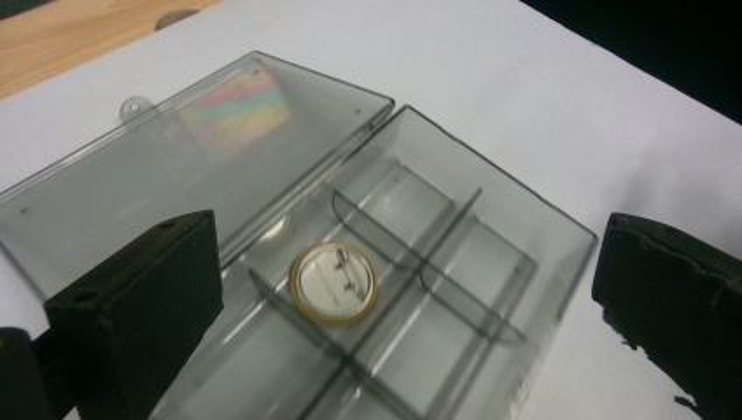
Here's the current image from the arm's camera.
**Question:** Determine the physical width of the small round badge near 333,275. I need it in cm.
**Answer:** About 4.3 cm

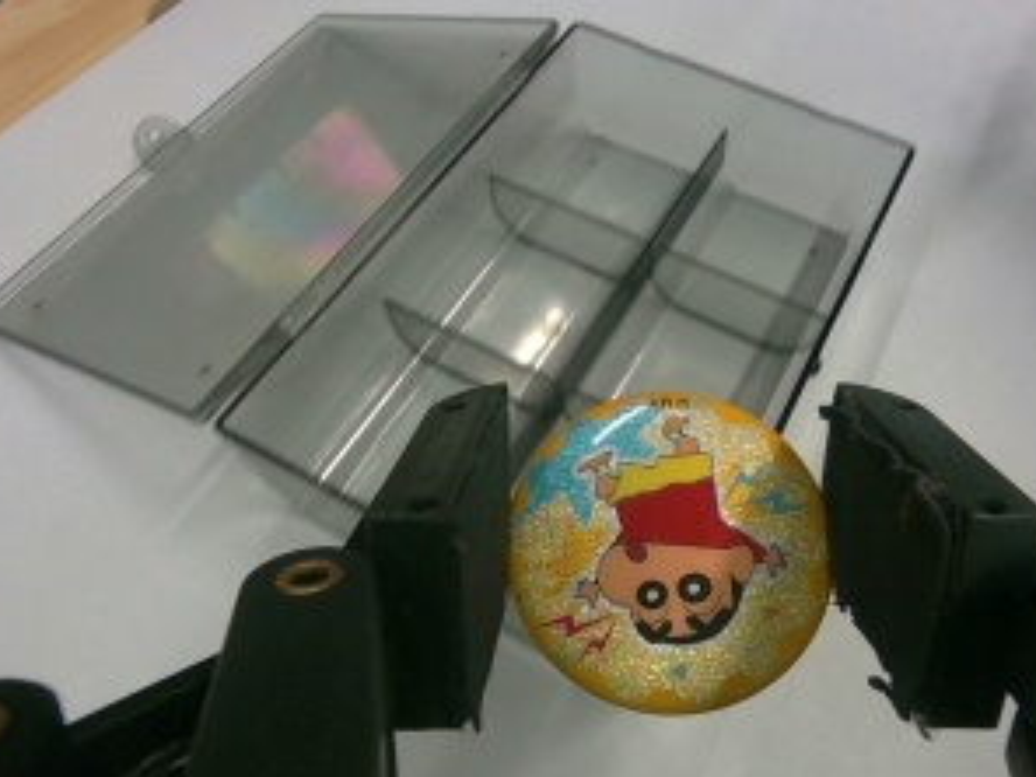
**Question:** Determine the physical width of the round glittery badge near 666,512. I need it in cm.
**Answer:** About 3.7 cm

